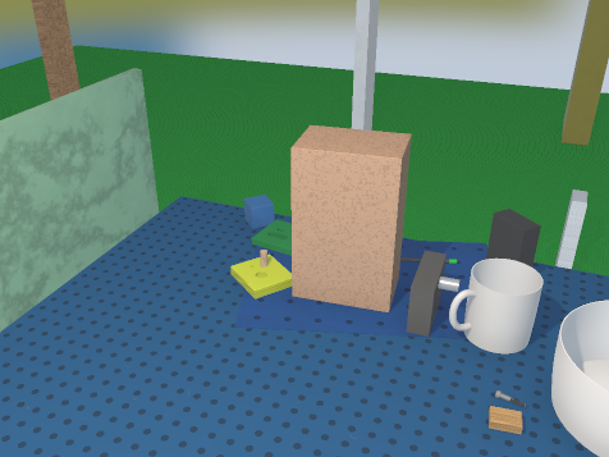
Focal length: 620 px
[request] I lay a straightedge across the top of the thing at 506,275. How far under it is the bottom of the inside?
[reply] 9.7 centimeters
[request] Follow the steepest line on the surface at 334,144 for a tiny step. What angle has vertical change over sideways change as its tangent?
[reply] 0 deg
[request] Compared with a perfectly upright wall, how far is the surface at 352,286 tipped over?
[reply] 0 deg
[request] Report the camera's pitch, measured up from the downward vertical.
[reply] 62 deg
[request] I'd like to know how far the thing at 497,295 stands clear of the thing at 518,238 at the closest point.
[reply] 8.6 centimeters
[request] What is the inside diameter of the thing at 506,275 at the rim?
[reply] 9.1 centimeters
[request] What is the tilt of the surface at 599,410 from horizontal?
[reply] 87 deg
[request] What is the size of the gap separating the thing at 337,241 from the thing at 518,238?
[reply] 15.5 centimeters
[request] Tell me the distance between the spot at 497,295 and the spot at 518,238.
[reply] 18.5 centimeters
